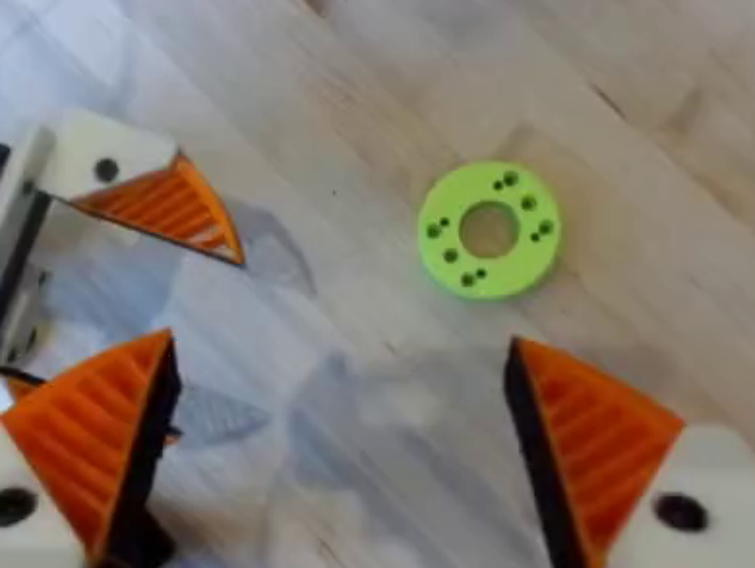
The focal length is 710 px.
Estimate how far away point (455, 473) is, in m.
0.46
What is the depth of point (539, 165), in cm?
45.8
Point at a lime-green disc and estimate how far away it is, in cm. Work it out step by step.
Position in the image: (492, 185)
Opposite edges: (419, 231), (562, 231)
Apparent size = 562 - 419 = 143 px
True size ≈ 8.8 cm
Depth = focal length * true size / apparent size = 710 * 8.8 / 143 = 43.7 cm
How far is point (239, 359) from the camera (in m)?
0.48
